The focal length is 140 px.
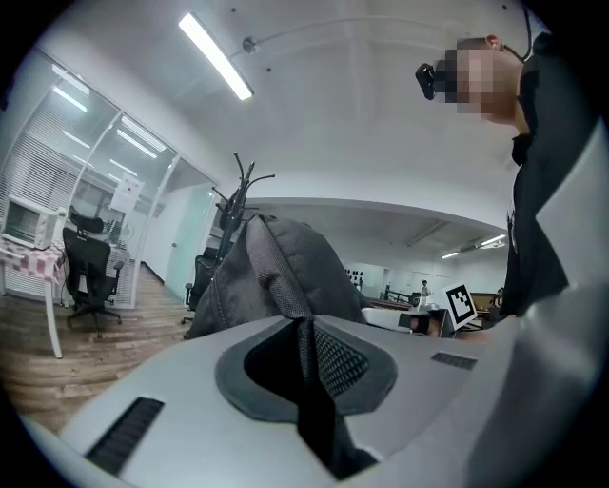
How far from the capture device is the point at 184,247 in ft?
7.279

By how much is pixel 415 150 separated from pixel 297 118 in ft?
6.698

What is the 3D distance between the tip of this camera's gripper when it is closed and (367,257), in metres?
6.246

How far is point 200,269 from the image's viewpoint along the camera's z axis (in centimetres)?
176.9

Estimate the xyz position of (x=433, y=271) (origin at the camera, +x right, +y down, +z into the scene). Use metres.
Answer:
(5.785, 1.136, 5.010)

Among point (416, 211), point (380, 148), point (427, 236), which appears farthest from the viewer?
point (427, 236)

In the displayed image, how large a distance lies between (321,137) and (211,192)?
7.336 feet

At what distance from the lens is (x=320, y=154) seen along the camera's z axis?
6.807 ft

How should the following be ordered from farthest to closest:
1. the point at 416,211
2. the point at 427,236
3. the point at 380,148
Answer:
the point at 427,236
the point at 380,148
the point at 416,211

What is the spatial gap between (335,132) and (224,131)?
2.071 metres

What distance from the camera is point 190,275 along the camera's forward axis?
6.853ft

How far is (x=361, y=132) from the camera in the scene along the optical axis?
1983 mm

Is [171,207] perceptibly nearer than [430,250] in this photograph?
Yes

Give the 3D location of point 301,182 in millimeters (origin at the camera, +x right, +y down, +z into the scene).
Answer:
(-17, -930, 2023)

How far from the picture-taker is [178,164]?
63.64 inches

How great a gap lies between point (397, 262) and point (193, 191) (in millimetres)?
7032

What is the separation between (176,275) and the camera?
7.188 feet

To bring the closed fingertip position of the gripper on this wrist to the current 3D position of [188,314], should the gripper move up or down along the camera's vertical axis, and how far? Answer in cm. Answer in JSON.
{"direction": "down", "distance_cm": 107.5}

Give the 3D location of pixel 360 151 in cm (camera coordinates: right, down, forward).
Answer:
(88.6, -144.7, 188.8)

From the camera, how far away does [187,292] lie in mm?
1469

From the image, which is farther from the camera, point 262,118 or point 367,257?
point 367,257

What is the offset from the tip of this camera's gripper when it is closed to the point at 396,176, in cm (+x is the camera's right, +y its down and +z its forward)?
(125.1, -97.4, 151.2)

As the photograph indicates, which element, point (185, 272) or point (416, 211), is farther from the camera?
point (185, 272)

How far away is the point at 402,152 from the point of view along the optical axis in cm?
168.9

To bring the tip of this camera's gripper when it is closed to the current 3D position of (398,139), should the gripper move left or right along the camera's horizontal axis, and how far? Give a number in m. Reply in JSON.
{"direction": "right", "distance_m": 1.533}

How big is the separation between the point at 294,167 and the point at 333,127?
111.3cm

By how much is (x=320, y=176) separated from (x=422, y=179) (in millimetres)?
1427
